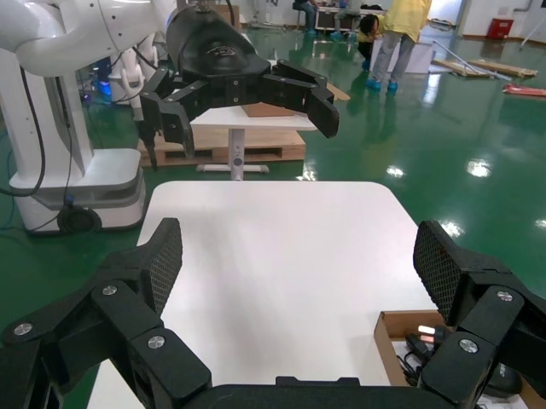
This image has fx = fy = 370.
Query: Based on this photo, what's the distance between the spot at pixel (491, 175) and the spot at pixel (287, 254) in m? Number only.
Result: 2.3
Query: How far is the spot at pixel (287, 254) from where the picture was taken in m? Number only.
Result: 0.7
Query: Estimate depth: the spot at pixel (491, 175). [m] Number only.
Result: 2.4
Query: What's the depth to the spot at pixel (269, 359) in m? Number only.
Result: 0.5
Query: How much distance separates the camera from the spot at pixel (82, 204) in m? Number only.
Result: 1.7
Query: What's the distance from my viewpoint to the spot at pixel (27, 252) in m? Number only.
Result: 1.7
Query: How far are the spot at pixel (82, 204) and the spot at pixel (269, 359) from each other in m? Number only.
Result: 1.5
